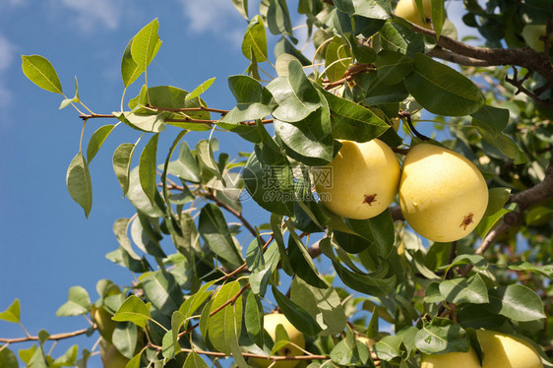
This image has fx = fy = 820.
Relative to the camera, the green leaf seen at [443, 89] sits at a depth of 674mm.
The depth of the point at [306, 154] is 609mm.
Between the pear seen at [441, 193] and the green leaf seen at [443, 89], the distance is 87mm.
